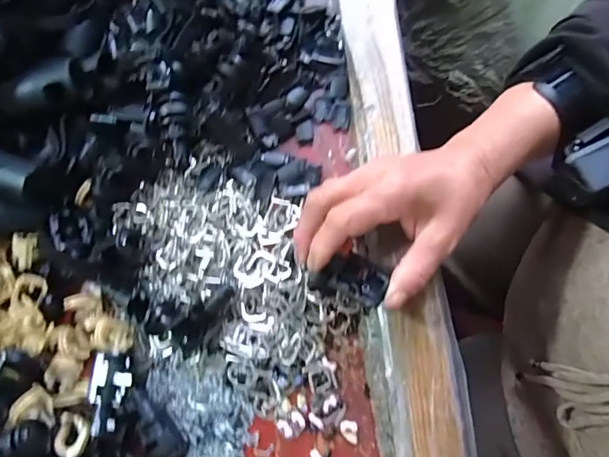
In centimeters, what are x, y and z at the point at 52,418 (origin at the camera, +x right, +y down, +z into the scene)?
(-17.5, 13.2, 29.9)

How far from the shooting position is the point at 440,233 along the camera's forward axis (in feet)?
0.854

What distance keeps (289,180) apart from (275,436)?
7.15 inches

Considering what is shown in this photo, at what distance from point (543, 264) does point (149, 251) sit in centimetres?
31.4

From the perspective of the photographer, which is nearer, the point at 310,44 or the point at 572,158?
the point at 572,158

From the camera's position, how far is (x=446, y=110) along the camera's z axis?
530mm

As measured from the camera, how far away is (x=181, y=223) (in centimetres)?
32.7

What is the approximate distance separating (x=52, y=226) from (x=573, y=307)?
0.384 m

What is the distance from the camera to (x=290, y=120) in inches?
13.70

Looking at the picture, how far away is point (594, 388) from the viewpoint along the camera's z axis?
28.6 cm

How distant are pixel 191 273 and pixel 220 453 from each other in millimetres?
124

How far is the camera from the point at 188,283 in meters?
0.314

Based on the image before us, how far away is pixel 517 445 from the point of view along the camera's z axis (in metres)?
0.383

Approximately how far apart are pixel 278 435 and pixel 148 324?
0.386 feet

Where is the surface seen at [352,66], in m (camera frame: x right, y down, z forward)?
(0.037, -0.126, 0.345)

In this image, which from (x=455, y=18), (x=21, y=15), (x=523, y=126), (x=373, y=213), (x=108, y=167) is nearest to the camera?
(x=373, y=213)

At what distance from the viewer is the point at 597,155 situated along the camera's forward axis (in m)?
0.276

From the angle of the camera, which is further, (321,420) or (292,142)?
(292,142)

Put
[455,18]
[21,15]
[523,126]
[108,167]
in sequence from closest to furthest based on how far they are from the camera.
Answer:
1. [523,126]
2. [108,167]
3. [21,15]
4. [455,18]

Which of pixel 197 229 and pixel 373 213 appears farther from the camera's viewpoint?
pixel 197 229

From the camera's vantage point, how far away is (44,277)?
1.062 feet

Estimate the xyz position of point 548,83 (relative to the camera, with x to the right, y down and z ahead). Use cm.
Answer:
(15.0, -8.9, 27.8)

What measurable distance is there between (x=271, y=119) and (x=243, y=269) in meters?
0.117
